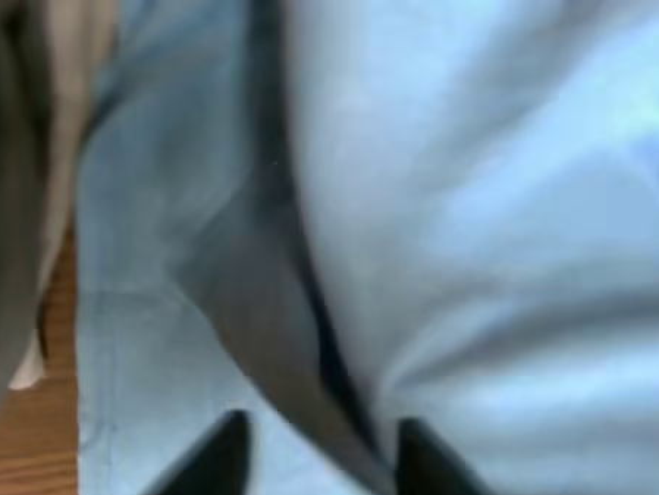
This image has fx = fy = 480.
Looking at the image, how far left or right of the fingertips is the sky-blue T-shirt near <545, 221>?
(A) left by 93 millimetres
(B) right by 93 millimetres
B
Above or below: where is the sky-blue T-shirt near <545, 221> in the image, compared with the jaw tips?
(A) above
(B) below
A
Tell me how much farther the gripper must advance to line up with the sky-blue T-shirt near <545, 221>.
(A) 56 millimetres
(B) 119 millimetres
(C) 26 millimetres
B
